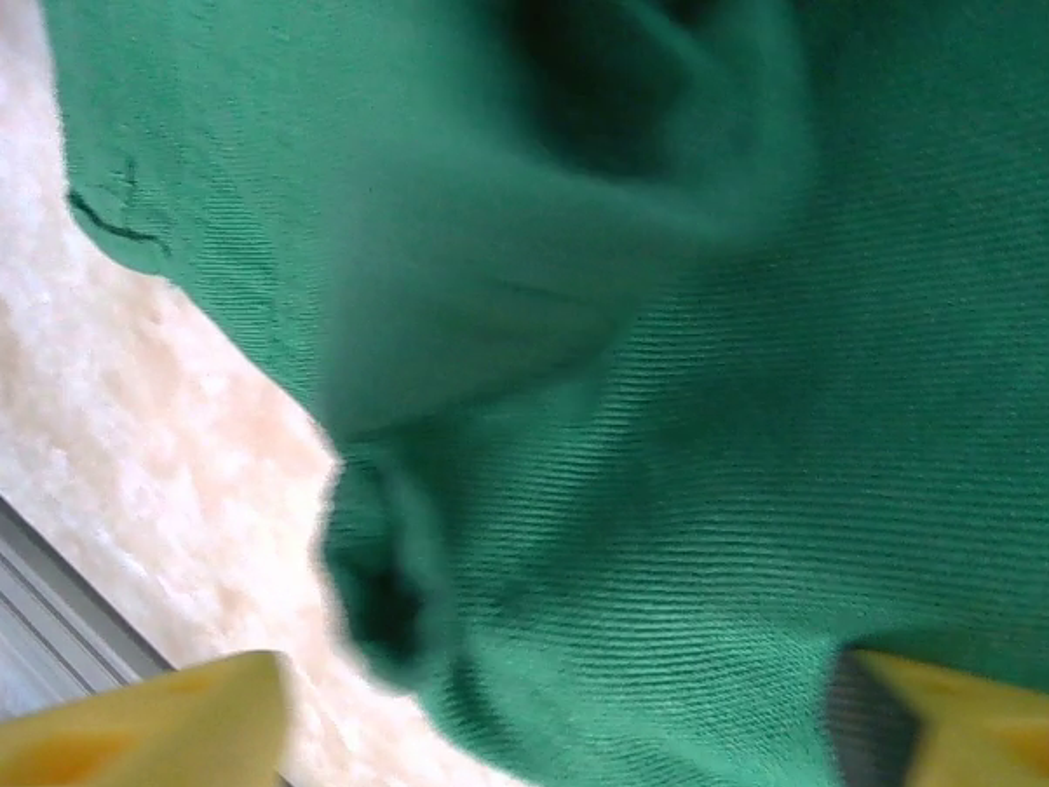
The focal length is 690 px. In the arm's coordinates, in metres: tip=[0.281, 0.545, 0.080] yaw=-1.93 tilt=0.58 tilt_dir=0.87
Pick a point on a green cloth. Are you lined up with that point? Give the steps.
Green cloth: at (725, 356)
Going straight down, the gripper lands at: (590, 655)
Offset right in the picture ~ 0.010 m
Offset up in the picture ~ 0.042 m
Picture right, in the arm's axes = (cos(yaw), sin(yaw)) = (cos(-1.93), sin(-1.93)) = (-0.352, -0.936)
Picture up, in the arm's axes = (-sin(yaw), cos(yaw)) = (0.936, -0.352)
Move = offset right * picture right + offset up * picture up = 0.010 * (-0.352, -0.936) + 0.042 * (0.936, -0.352) = (0.036, -0.024) m
Target = tip + move = (0.281, 0.545) + (0.036, -0.024) = (0.317, 0.521) m
Length of the move = sqrt(0.036**2 + (-0.024)**2) = 0.043 m
Lined up (within 0.02 m)? 0.043 >= 0.02, so no
